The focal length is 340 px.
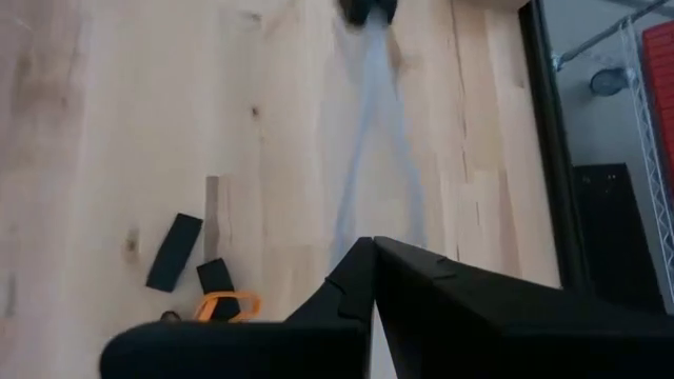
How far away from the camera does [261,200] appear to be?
285mm

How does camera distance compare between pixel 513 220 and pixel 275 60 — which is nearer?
pixel 275 60

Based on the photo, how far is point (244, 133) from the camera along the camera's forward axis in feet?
0.95

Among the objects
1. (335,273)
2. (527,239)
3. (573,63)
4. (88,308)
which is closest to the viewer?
(335,273)

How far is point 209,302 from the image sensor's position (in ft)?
0.80

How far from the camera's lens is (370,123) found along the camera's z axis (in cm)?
33.0

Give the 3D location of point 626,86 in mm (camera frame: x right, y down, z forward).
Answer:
(1182, -435, 1395)

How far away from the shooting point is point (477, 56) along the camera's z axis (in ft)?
1.28

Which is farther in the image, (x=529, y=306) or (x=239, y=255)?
(x=239, y=255)

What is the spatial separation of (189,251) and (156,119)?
4.32 inches

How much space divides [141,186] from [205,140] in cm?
6.0

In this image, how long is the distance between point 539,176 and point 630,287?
0.40 m

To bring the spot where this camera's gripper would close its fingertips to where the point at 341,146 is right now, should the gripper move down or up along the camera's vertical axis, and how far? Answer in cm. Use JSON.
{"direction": "up", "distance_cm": 6.0}

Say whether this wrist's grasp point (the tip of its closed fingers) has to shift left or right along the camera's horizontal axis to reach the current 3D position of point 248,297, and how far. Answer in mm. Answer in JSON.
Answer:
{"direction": "left", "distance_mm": 81}

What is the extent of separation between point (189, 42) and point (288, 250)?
19.7 cm

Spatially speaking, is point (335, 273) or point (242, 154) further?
point (242, 154)

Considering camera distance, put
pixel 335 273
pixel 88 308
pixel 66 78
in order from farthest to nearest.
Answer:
pixel 66 78, pixel 88 308, pixel 335 273

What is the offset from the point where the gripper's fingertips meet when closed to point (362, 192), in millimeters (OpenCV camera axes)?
(11, -18, 205)

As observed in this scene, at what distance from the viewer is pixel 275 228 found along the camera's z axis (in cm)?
28.4

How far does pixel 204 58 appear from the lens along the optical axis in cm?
29.2

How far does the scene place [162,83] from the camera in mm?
278

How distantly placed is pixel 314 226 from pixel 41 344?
0.20 metres

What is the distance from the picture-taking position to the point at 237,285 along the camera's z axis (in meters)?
0.27

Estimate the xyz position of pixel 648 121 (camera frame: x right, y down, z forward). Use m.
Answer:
(0.920, -0.210, 1.008)

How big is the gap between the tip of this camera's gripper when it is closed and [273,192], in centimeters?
19.3

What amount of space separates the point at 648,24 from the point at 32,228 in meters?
1.53

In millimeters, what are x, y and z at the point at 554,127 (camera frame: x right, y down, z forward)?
(242, -72, 381)
